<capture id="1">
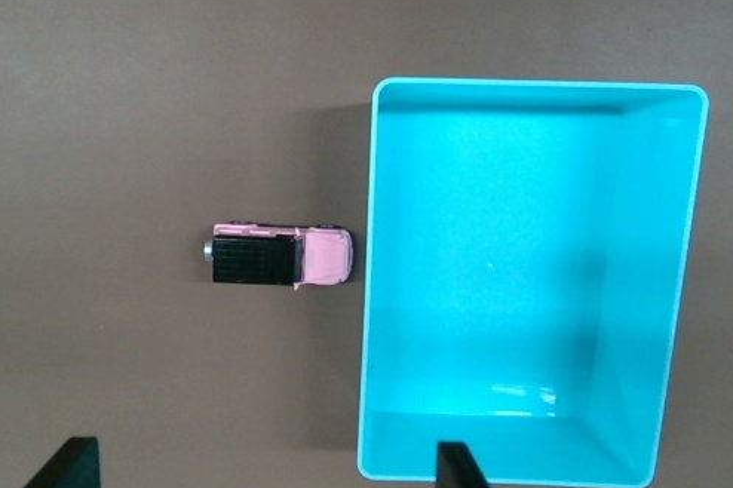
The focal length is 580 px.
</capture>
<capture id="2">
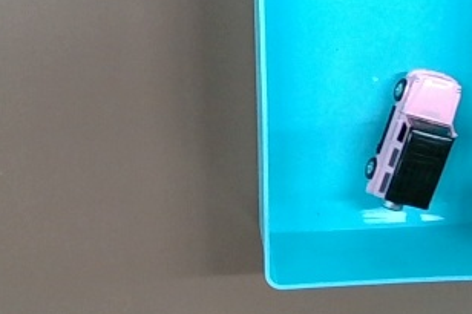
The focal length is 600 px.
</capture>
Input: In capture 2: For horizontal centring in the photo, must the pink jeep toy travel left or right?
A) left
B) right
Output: A
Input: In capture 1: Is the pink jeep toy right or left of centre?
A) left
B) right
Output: A
